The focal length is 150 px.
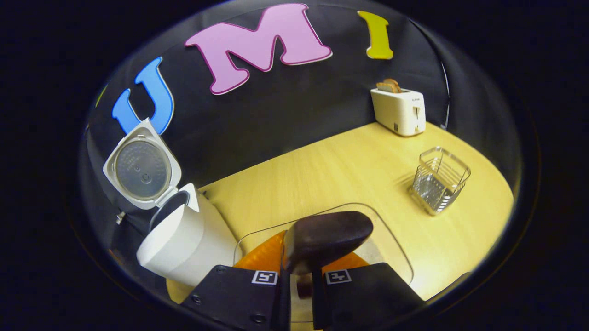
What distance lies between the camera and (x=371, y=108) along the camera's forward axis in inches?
19.45

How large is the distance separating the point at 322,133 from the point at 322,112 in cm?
9.4

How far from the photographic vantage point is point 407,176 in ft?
0.96

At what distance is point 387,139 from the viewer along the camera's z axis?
438 mm

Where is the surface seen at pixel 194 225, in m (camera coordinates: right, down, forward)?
(-0.142, 0.089, 0.158)

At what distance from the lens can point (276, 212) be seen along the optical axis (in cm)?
36.8

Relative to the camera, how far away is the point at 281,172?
501 mm

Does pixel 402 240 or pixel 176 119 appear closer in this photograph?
pixel 402 240

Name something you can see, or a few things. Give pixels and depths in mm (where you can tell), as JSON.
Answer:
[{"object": "rice container", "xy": [195, 248]}, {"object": "wooden spoon", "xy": [327, 242], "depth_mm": 52}]

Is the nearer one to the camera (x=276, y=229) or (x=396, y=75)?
(x=276, y=229)

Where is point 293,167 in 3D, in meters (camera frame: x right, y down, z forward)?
(-0.006, -0.009, 0.499)

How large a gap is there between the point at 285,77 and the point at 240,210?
0.47 m

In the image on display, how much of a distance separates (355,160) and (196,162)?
22.86 inches

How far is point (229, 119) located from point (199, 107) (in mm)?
109

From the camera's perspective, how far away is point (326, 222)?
61mm

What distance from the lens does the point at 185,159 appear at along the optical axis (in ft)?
1.49

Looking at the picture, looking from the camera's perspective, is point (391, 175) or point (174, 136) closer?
point (391, 175)

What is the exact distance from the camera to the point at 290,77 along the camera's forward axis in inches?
13.50
